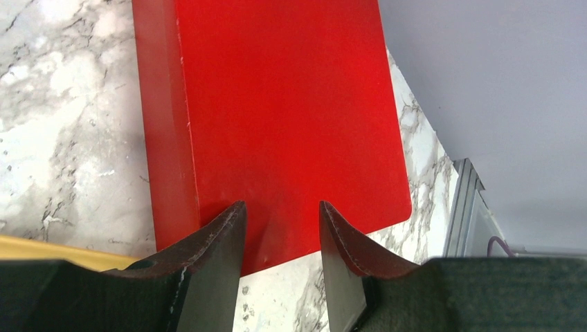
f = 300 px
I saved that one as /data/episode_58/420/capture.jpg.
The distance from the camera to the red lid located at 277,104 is 7.0 inches.
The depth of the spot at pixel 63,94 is 6.4 inches.
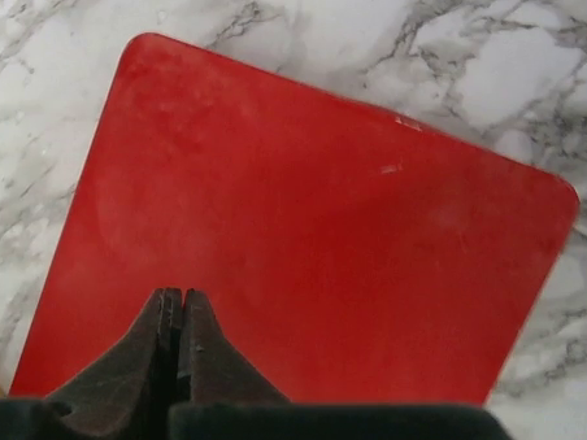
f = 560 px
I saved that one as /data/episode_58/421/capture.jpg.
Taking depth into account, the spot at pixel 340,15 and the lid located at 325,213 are 4.8 inches apart.
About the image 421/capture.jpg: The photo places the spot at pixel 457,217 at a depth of 9.3 inches.
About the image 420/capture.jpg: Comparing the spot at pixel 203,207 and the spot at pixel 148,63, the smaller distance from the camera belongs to the spot at pixel 203,207.
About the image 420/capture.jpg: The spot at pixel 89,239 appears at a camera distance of 6.4 inches.
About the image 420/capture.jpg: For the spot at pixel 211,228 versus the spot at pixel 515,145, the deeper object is the spot at pixel 515,145.
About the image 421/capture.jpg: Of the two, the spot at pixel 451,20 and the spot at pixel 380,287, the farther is the spot at pixel 451,20.
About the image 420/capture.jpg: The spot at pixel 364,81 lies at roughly 9.6 inches from the camera.
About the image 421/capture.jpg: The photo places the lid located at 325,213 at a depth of 9.5 inches.
